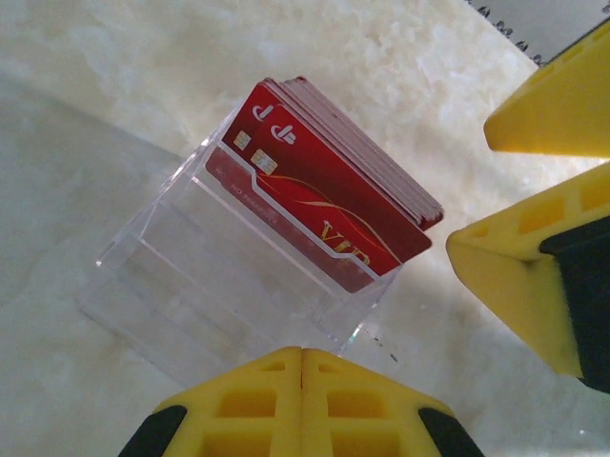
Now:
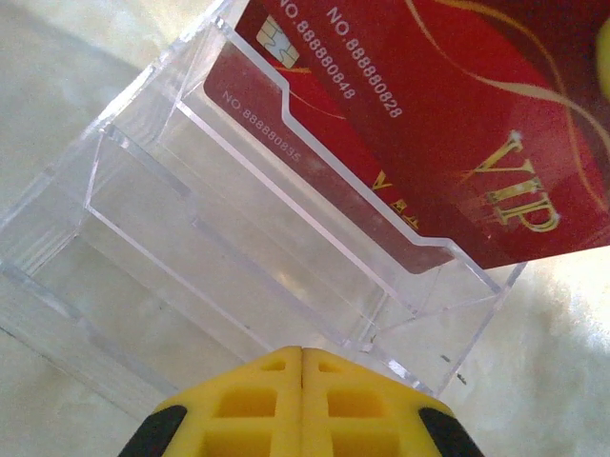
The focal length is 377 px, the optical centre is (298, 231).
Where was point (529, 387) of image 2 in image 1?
[441, 364]
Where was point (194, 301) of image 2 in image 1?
[204, 298]
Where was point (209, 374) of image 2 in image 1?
[213, 345]
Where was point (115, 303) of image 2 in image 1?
[156, 298]
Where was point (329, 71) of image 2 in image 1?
[283, 167]
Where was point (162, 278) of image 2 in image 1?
[184, 283]
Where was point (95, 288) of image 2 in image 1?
[144, 289]
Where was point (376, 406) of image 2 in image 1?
on the gripper
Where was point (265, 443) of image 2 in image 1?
on the gripper
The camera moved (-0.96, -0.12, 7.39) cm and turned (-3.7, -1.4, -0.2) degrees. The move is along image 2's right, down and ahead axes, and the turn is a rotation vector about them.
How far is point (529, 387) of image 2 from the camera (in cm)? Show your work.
Match in image 1: (441, 364)
Lens distortion: small
With the camera's turn undone = (441, 364) rotated by (3.7, 1.4, 0.2) degrees = (448, 339)
Disparity in x = 448 - 529 = -81 px
Pixels from centre = 448 - 298 = 150 px
Depth = (focal length · move right - pixels from centre · move ahead) / disparity = (377 · (-0.96) - 150 · 7.39) / (-81) = (-361.92 - 1108.5) / (-81) = -1470.42 / (-81) = 18.2 cm
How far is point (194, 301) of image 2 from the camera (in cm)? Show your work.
Match in image 1: (204, 298)
Lens distortion: small
With the camera's turn undone = (204, 298) rotated by (3.7, 1.4, 0.2) degrees = (214, 273)
Disparity in y = 273 - 301 = -28 px
Pixels from centre = 273 - 231 = 42 px
Depth = (focal length · move down - pixels from centre · move ahead) / disparity = (377 · (-0.12) - 42 · 7.39) / (-28) = (-45.24 - 310.38) / (-28) = -355.62 / (-28) = 12.7 cm
